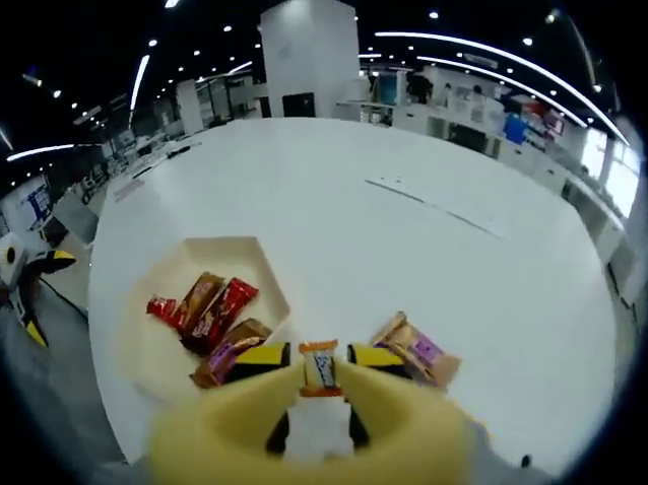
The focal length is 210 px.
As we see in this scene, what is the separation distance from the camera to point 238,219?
334 mm

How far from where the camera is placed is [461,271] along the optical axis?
0.23m

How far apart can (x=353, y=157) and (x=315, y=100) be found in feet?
8.17

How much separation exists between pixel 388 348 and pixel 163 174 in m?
0.91

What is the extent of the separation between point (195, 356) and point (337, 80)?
3.27 meters

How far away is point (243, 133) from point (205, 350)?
106.9cm

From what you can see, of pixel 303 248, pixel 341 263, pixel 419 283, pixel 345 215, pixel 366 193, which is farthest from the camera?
pixel 366 193

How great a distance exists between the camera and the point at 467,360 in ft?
0.48

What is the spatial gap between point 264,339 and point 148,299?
0.590ft

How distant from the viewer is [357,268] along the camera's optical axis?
0.800 feet

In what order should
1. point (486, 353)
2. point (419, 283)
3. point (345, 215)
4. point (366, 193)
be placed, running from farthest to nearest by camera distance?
1. point (366, 193)
2. point (345, 215)
3. point (419, 283)
4. point (486, 353)

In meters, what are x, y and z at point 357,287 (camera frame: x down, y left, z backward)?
(0.048, -0.035, -0.223)

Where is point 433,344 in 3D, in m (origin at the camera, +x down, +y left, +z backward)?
(0.084, -0.092, -0.146)

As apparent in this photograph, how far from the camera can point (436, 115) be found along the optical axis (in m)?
1.65

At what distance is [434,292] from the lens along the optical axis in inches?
8.27

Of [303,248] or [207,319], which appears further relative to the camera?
[303,248]

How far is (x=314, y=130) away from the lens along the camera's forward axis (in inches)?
31.73

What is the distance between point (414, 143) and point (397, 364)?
0.75 m

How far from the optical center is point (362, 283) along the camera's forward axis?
227 millimetres

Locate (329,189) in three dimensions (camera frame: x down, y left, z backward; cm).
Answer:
(-9.9, -1.1, -39.0)

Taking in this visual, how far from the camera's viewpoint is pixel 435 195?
1.199 ft

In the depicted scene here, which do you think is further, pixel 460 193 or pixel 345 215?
pixel 460 193
